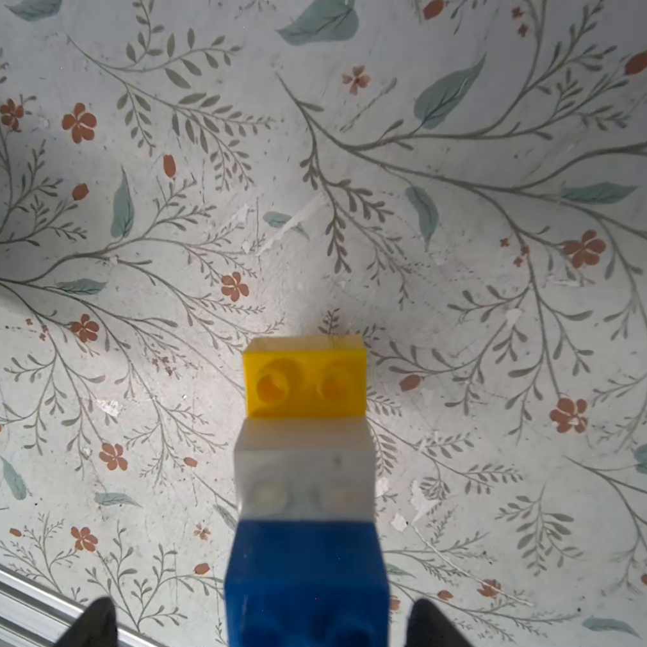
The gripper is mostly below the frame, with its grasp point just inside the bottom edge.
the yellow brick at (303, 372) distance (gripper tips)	55 millimeters
